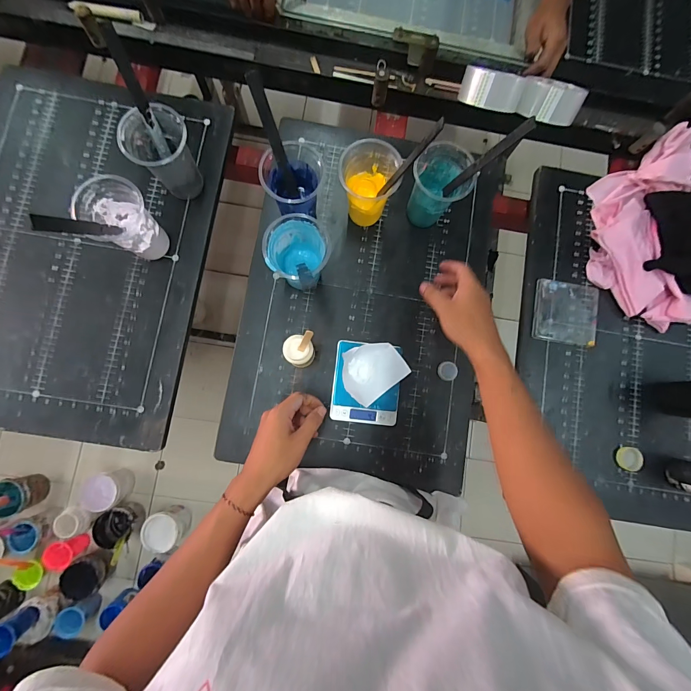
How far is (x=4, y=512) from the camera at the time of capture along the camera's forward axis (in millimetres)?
1099

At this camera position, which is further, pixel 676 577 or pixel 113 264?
pixel 676 577

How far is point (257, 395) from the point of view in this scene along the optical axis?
538 millimetres

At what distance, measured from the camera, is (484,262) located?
0.57 m

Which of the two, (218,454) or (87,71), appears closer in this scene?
(218,454)

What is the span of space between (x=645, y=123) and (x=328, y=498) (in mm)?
847

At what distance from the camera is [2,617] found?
1.05 metres

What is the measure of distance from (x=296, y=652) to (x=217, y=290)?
1.32m

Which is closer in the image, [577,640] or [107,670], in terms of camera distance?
[577,640]

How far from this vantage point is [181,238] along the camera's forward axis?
0.56 m

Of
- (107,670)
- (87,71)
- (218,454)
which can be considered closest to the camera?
(107,670)

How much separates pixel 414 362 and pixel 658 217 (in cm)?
50.0

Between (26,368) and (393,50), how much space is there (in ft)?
2.65

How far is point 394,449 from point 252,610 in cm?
31.9

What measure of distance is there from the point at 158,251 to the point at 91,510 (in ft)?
3.50

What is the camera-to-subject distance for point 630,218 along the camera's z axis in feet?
1.86

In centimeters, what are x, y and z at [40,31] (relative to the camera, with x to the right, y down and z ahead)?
(-51.0, -52.5, 55.8)

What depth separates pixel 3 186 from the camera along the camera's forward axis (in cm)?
53.7

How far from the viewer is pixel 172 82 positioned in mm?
1327

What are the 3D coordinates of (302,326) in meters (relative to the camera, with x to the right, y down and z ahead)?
(-0.070, -0.031, 0.553)

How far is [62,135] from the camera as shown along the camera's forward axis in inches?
21.73

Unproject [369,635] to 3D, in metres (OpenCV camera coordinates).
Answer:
(0.017, 0.205, 0.236)

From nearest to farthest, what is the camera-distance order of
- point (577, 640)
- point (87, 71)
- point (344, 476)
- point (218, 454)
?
1. point (577, 640)
2. point (344, 476)
3. point (218, 454)
4. point (87, 71)
